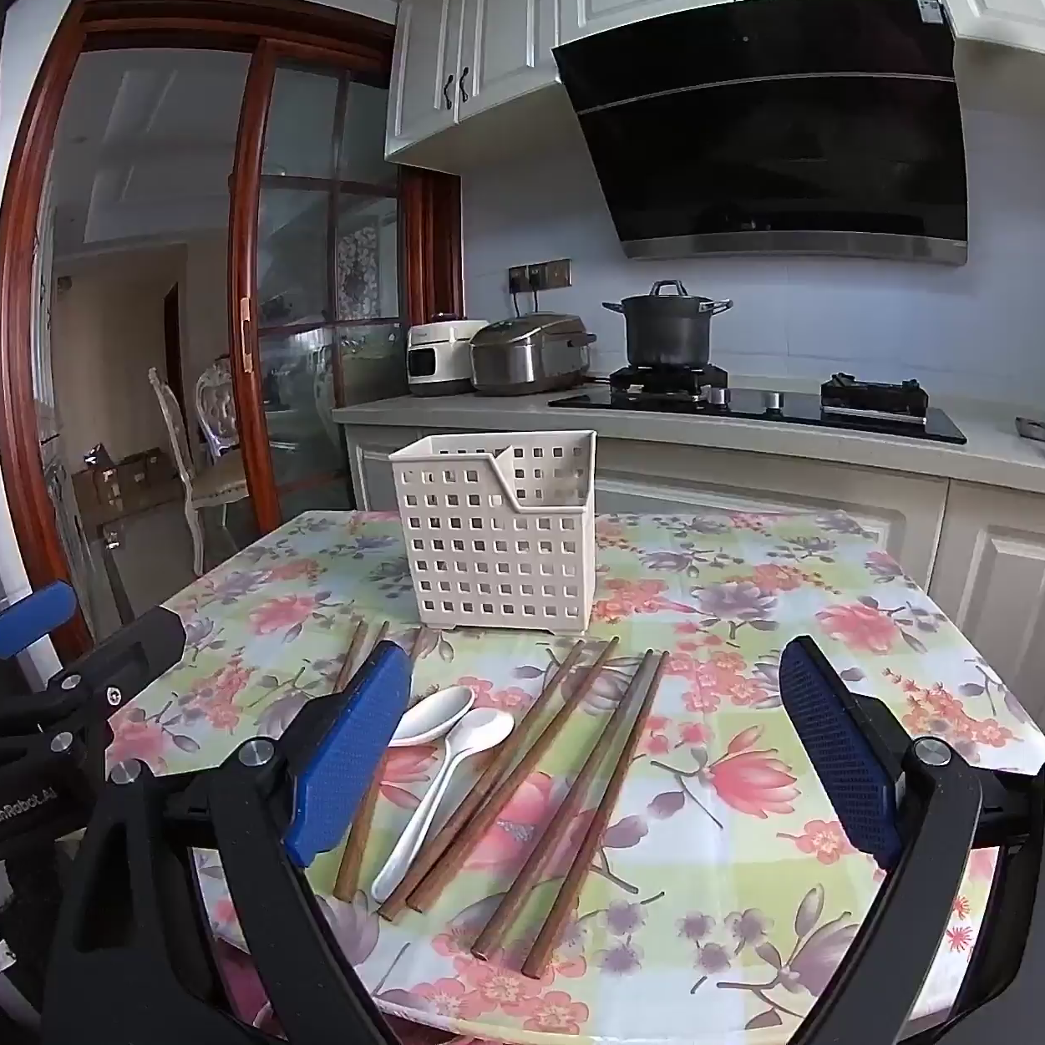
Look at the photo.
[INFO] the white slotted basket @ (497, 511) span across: 14.6 cm.
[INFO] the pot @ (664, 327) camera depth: 103.8 cm.
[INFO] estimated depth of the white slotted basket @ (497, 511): 36.9 cm.
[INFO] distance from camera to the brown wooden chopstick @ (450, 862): 19.7 cm.
